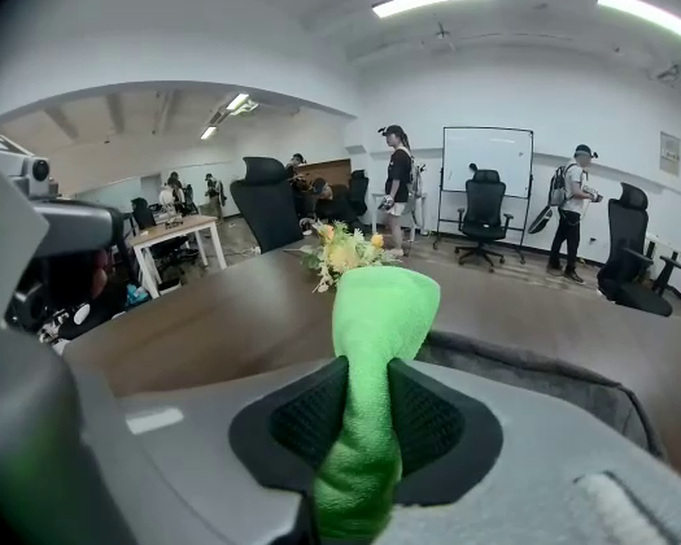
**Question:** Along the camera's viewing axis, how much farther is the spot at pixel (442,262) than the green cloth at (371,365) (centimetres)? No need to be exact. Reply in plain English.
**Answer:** Measured from the camera, the spot at pixel (442,262) sits behind the green cloth at (371,365) by 203 centimetres.

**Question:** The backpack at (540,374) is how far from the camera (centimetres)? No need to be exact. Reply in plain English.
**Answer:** The camera is separated from the backpack at (540,374) by 11 centimetres.

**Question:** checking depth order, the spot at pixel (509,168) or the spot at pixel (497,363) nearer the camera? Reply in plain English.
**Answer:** Of the spot at pixel (509,168) and the spot at pixel (497,363), the shallower in depth is the spot at pixel (497,363).

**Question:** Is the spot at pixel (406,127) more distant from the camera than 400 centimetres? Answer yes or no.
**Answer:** No.

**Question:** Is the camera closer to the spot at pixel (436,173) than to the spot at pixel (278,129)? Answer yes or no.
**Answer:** Yes.

